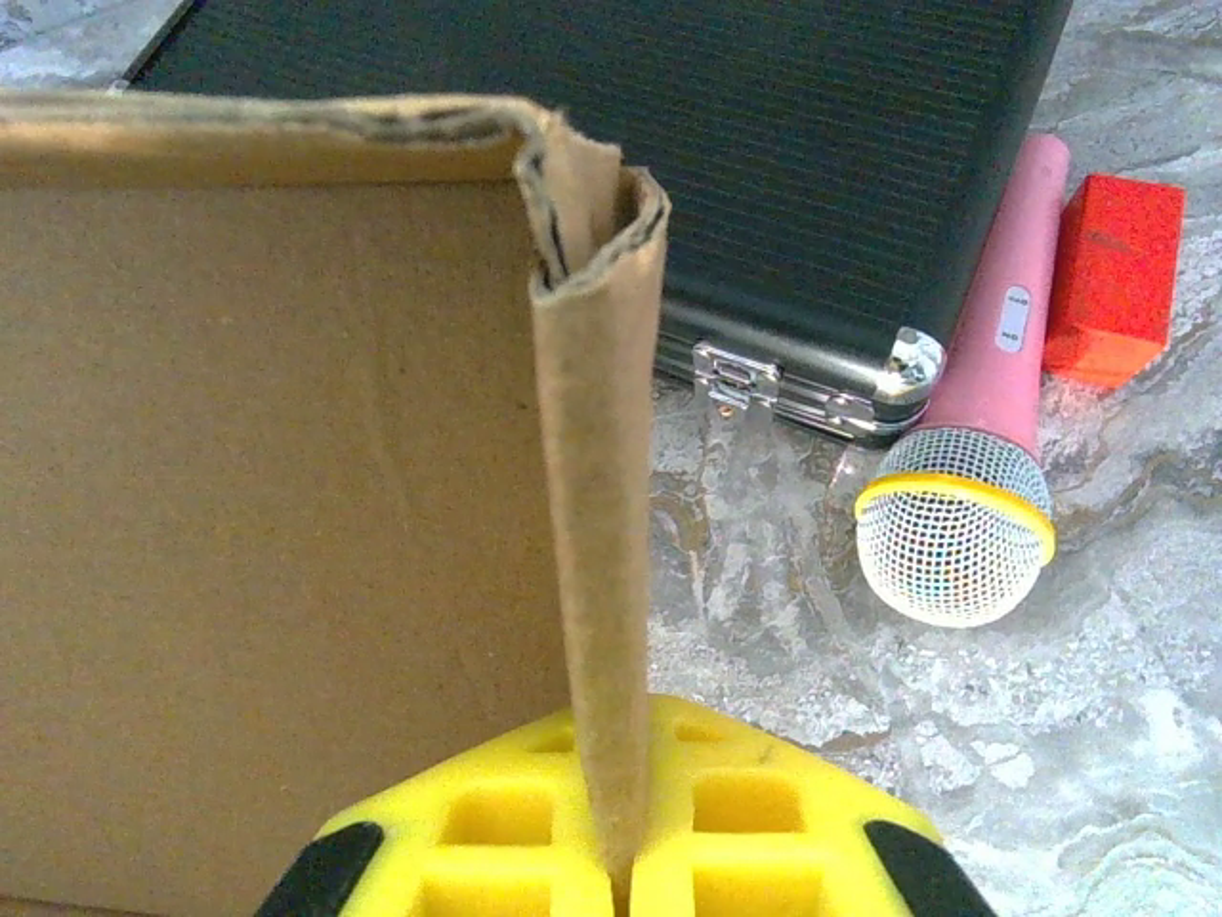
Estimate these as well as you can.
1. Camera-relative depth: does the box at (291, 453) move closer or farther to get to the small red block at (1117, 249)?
farther
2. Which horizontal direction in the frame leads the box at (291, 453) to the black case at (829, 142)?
right
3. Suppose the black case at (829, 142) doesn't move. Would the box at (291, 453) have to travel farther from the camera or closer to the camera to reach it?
farther
